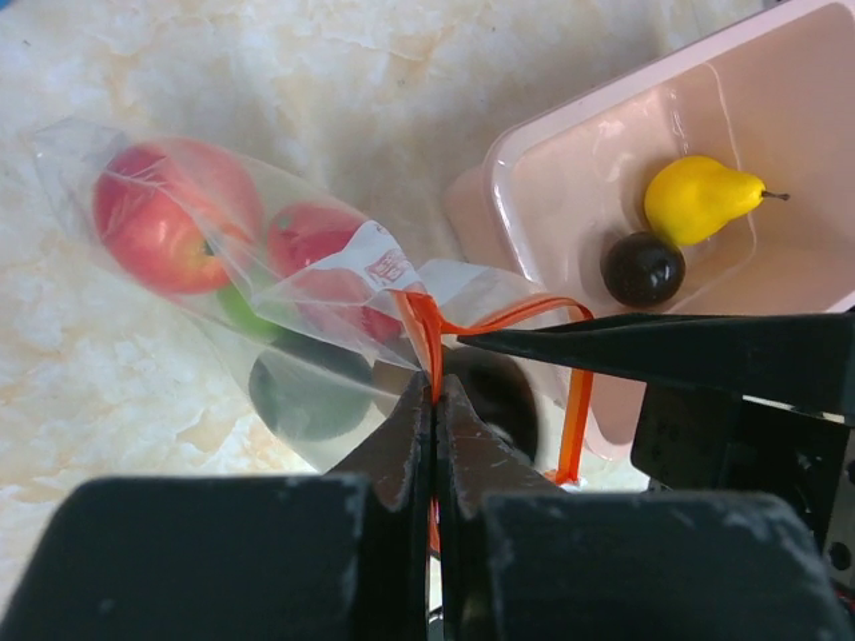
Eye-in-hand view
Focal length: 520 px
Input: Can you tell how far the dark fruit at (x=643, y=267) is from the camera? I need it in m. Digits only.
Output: 0.422
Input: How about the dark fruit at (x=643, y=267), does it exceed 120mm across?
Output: no
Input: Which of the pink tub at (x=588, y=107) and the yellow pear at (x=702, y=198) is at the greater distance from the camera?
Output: yellow pear
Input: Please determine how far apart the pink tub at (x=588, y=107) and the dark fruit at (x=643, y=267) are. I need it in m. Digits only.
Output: 0.183
